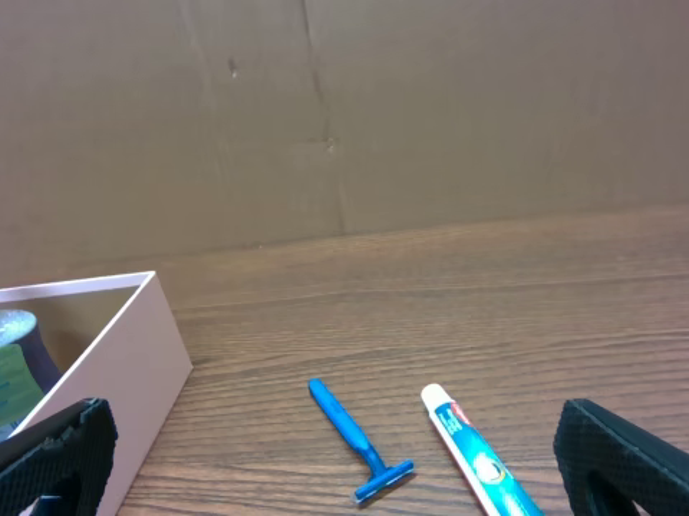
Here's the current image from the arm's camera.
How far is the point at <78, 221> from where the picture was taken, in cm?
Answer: Maybe 67.5 centimeters.
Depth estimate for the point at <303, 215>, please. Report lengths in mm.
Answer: 637 millimeters.
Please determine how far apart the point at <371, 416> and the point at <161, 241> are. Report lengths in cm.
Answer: Roughly 46.4 centimeters in a straight line.
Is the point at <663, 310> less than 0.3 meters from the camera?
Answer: No.
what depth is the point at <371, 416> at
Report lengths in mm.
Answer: Depth: 343 millimeters.
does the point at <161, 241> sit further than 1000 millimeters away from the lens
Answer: No.
